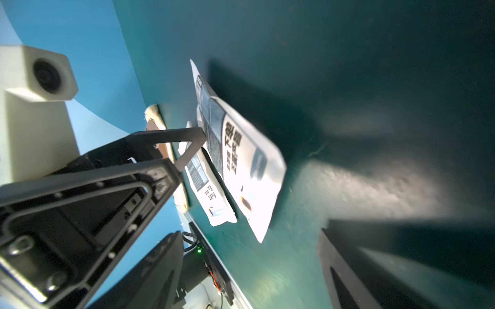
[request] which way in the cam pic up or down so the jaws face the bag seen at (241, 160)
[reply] up
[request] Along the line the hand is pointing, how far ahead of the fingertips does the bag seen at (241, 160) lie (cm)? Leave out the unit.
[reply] 3.7
